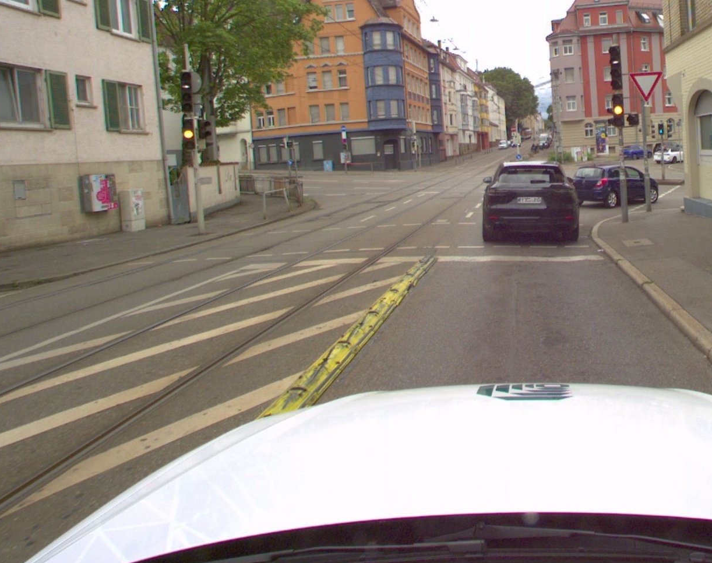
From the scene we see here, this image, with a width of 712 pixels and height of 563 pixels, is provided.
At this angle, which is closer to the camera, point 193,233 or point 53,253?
point 53,253

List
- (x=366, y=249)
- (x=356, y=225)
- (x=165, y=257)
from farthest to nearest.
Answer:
(x=356, y=225) → (x=165, y=257) → (x=366, y=249)

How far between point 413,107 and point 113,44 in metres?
47.1

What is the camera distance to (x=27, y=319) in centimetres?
834

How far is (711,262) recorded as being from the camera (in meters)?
6.88

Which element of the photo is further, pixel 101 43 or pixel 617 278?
pixel 101 43

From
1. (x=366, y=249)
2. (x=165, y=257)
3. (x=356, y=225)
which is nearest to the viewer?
(x=366, y=249)

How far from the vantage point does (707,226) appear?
33.2 feet

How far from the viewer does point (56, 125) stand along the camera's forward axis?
56.1 ft

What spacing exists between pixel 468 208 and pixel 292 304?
40.9 feet

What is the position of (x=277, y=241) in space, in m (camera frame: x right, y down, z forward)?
(-1.67, -0.97, 14.30)

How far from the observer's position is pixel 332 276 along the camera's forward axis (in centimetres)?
878

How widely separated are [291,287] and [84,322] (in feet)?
7.33

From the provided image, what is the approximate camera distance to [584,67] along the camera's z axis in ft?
195

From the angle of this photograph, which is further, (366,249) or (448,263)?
(366,249)

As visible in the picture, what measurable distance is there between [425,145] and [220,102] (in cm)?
3879

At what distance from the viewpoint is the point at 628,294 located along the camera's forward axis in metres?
6.30

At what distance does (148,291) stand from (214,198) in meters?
16.4

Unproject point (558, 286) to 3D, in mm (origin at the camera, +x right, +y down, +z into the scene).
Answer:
(2577, 124, 7000)

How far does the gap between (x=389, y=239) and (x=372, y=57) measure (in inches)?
1814

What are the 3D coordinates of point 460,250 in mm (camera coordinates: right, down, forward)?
(1913, -503, 10378)

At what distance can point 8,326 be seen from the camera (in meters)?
7.97

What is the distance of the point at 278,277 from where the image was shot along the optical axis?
925cm
